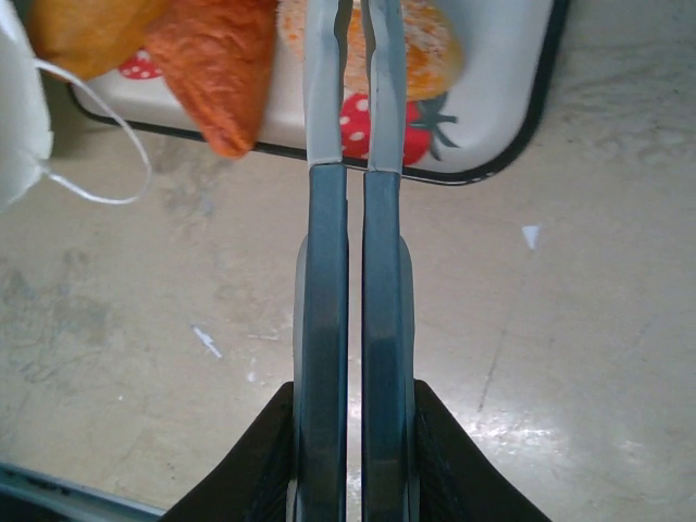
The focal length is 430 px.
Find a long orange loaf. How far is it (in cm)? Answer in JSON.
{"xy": [211, 48], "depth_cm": 24.6}
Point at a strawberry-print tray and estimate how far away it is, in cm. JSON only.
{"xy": [468, 133], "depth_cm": 24.6}
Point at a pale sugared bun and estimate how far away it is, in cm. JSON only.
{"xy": [433, 49], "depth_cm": 21.5}
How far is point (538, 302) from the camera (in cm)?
24.3
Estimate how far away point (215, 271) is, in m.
0.32
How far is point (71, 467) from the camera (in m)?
0.40
